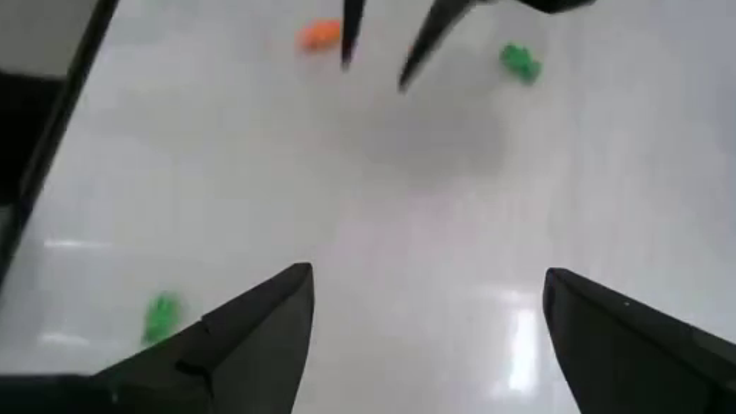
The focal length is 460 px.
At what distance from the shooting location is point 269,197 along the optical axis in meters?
0.335

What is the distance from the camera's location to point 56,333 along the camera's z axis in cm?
31.1

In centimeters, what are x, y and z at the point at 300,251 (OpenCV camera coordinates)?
(-4.6, 3.0, 32.2)

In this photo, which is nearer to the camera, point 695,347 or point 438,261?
point 695,347

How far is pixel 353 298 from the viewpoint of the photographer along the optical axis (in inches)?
12.18

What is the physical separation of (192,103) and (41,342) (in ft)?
0.629

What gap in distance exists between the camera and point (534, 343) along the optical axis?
292mm

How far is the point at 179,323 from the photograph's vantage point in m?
0.310

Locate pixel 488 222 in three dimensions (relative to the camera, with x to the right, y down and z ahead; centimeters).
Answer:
(8.4, 1.1, 32.0)

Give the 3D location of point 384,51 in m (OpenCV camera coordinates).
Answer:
(0.013, -0.120, 0.358)

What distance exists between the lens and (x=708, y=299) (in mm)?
292

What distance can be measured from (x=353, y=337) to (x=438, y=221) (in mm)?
97

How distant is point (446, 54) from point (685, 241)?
21.6cm

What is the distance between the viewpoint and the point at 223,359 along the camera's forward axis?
0.064 meters

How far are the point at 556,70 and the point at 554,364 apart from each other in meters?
0.213

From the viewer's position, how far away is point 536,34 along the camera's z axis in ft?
1.166

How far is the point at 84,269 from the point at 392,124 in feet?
0.783

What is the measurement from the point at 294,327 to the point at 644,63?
361 millimetres

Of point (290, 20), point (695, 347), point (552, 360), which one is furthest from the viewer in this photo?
point (290, 20)

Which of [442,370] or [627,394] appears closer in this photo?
[627,394]

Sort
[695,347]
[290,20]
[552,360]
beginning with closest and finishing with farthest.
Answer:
1. [695,347]
2. [552,360]
3. [290,20]

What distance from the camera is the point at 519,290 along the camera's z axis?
304 millimetres

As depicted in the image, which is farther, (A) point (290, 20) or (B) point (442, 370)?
(A) point (290, 20)
